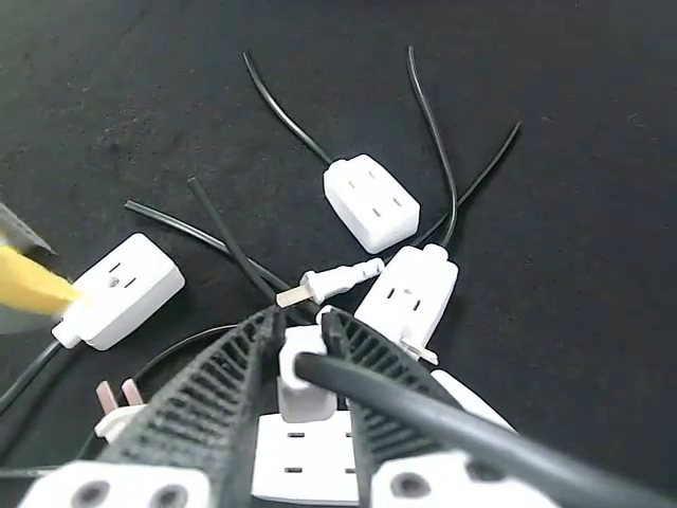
From where the picture was taken, pixel (167, 173) is about 10.7 inches away.
Measured from the camera, the closer of the matt black cloth @ (593, 160) and the slim plug @ (333, 279) is the slim plug.
Going straight from the slim plug @ (333, 279) to the held plug @ (305, 386) covers 3.9 inches.
Out of the held plug @ (305, 386) and the flat socket @ (302, 461), closest to the camera is the held plug.
Comparing pixel (179, 319) with pixel (618, 59), the object at greater depth is pixel (618, 59).
